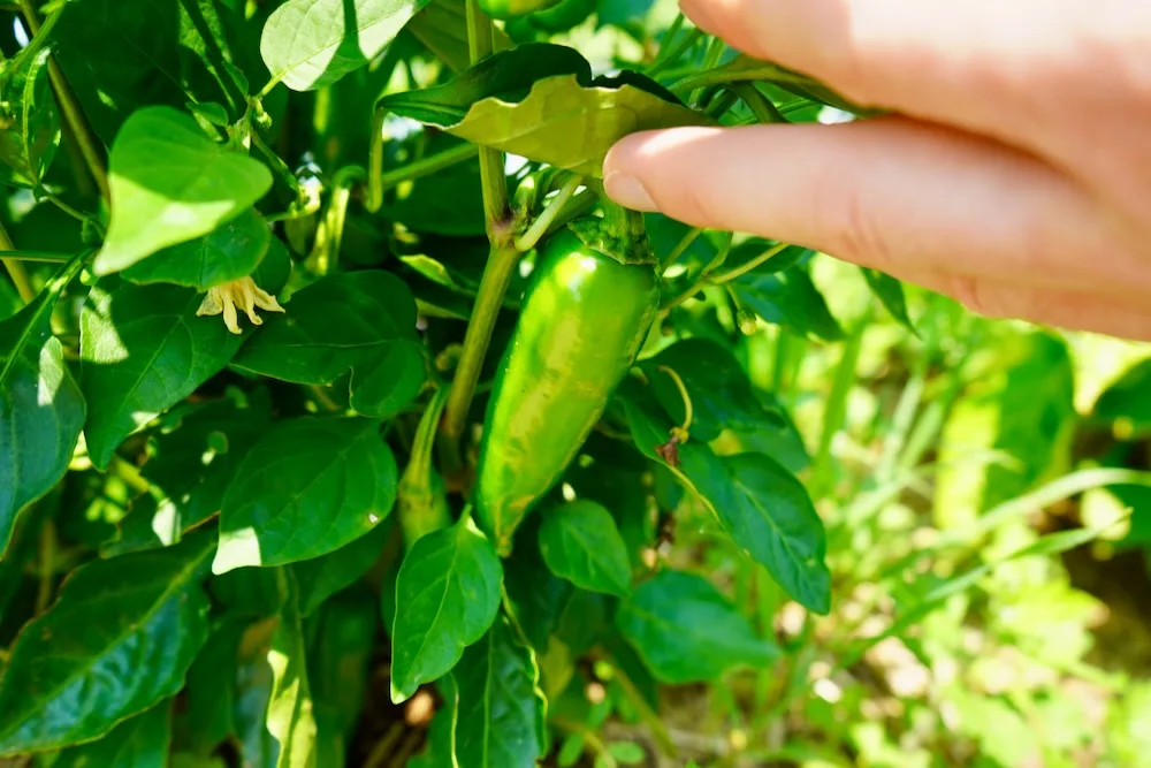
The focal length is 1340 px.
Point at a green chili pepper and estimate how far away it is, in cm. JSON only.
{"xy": [562, 367], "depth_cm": 32.5}
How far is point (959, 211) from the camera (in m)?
0.231
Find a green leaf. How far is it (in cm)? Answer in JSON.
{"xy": [544, 107], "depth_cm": 26.3}
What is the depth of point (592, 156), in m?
0.279
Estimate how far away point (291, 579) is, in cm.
38.1
